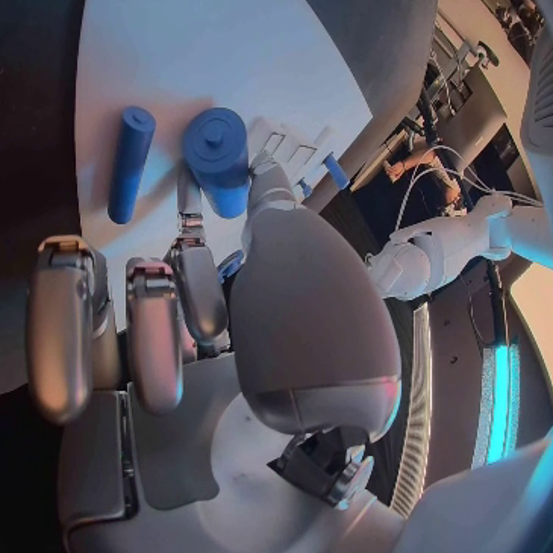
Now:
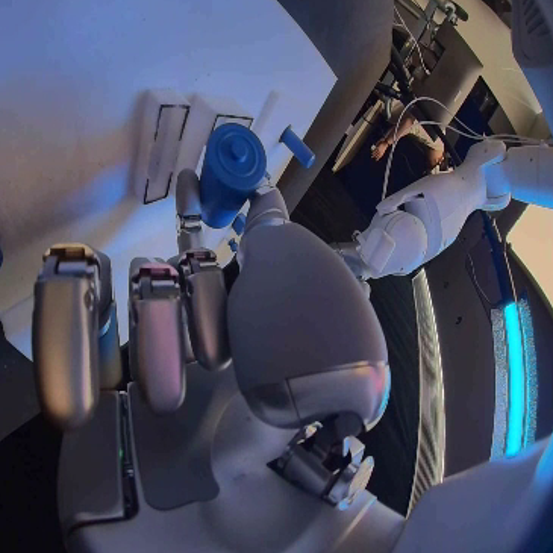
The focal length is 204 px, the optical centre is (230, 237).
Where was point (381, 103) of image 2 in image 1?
[404, 133]
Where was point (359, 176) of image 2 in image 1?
[376, 201]
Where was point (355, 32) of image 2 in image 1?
[393, 81]
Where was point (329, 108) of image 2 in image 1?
[362, 139]
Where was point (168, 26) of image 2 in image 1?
[285, 76]
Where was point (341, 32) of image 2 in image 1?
[383, 82]
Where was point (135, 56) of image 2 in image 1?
[261, 92]
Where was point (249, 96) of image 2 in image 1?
[312, 128]
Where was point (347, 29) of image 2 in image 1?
[388, 79]
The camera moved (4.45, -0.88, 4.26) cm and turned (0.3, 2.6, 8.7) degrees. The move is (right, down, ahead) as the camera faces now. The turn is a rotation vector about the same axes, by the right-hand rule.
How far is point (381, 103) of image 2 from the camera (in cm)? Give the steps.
In image 1: (404, 133)
Lens distortion: too large to triangulate
Depth ≈ 116.6 cm
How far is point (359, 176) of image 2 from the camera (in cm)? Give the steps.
In image 1: (376, 201)
Lens distortion: too large to triangulate
Depth ≈ 210.1 cm
